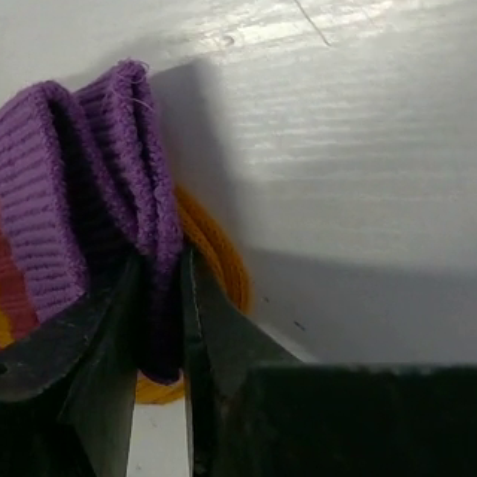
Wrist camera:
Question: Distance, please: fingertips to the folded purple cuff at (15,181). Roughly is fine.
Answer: 4 cm

